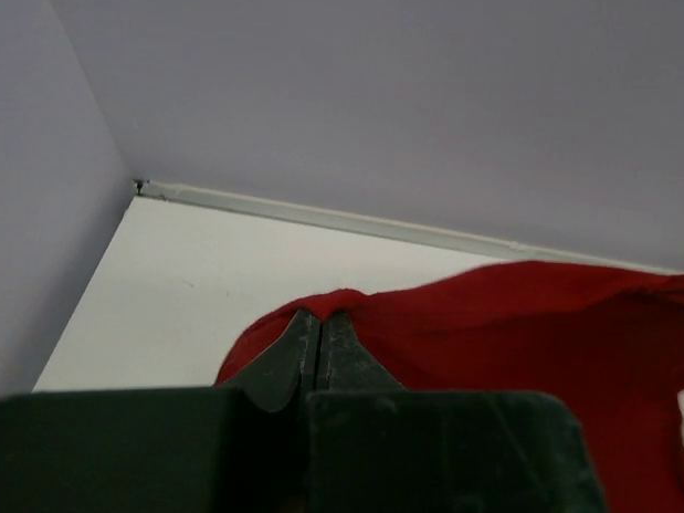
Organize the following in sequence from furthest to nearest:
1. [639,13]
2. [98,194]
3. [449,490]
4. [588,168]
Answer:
[98,194] > [588,168] > [639,13] > [449,490]

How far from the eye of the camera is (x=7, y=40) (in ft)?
1.371

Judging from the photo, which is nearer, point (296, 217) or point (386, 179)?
point (386, 179)

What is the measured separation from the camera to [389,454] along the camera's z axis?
0.102 ft

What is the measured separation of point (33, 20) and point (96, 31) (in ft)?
0.187

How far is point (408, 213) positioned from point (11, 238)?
500 millimetres

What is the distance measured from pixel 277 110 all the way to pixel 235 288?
0.780 ft

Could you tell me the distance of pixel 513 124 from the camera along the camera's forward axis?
0.505 m

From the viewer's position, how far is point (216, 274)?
0.594 m

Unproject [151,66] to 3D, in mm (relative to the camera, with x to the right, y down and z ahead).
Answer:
(-224, -223, 510)

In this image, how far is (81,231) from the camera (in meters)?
0.581

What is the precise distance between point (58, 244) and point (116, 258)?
0.073 meters

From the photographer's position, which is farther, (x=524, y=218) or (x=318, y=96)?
(x=524, y=218)

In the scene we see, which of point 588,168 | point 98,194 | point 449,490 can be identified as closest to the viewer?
point 449,490

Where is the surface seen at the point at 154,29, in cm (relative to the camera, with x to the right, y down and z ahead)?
(-20.3, -24.6, 46.9)

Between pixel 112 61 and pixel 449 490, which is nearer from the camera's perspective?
pixel 449 490

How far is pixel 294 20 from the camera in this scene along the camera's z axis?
17.33 inches

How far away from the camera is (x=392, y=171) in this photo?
594mm

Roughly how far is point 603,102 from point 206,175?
52.7cm

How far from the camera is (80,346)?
52.1 cm

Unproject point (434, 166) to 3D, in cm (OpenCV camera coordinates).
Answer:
(12.3, -11.9, 57.5)

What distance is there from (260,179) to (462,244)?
322mm

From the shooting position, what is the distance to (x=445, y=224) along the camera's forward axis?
669mm
